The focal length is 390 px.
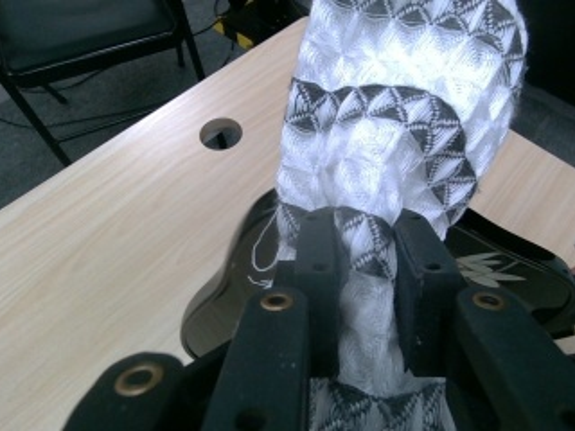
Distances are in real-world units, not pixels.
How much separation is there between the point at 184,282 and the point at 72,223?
0.448 feet

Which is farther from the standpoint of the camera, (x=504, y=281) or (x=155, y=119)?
(x=155, y=119)

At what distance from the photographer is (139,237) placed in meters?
0.402

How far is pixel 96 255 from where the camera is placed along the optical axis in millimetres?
395

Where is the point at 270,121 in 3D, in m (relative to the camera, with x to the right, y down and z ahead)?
(-0.020, -0.113, 0.473)

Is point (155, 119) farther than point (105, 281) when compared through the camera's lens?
Yes

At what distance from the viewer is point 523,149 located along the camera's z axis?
1.447 ft

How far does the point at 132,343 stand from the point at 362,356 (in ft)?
1.042

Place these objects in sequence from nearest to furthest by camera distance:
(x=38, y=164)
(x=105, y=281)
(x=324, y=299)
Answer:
(x=324, y=299) → (x=105, y=281) → (x=38, y=164)

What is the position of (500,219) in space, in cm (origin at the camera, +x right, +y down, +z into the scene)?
(22.8, 0.5, 39.7)

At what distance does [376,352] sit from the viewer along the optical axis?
0.083 meters

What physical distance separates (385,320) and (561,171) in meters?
0.460

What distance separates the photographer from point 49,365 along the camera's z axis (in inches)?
13.65

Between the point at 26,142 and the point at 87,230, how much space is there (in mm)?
1155

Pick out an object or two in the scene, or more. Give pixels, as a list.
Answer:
- cloth (392,115)

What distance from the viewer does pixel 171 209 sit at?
41.7 cm

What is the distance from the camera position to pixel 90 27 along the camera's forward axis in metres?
0.934

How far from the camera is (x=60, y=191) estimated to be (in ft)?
1.425
